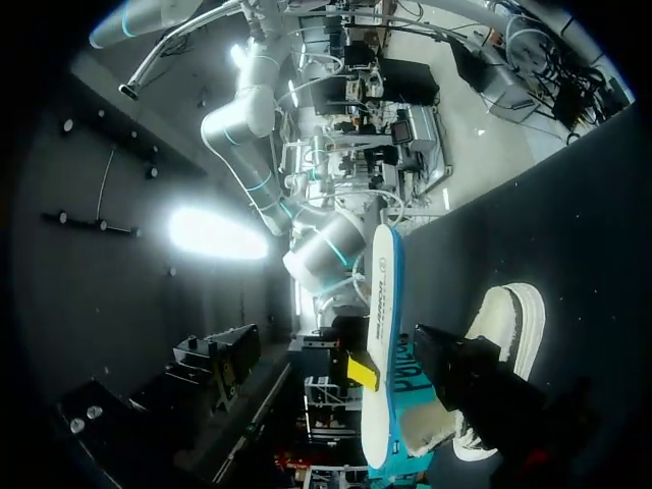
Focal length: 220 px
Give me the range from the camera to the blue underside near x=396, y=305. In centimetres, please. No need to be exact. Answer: 13 cm
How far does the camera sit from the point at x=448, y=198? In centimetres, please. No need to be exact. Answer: 160 cm
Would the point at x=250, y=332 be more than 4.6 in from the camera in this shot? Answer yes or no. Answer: No
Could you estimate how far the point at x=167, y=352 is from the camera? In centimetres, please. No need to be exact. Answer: 152 cm
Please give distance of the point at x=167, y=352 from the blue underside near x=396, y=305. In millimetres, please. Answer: 2420 mm
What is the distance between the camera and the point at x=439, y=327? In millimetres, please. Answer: 412 mm
